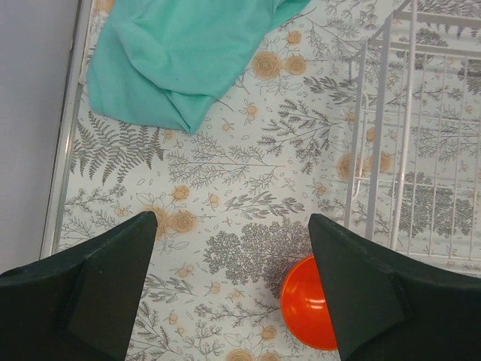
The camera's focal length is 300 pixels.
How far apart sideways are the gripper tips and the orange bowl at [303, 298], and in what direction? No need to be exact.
That's 87 mm to the right.
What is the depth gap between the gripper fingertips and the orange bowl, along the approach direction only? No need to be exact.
42 mm forward.
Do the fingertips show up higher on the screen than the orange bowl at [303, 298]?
Yes.
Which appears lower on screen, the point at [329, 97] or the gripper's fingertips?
In the frame, the gripper's fingertips appear lower than the point at [329, 97].
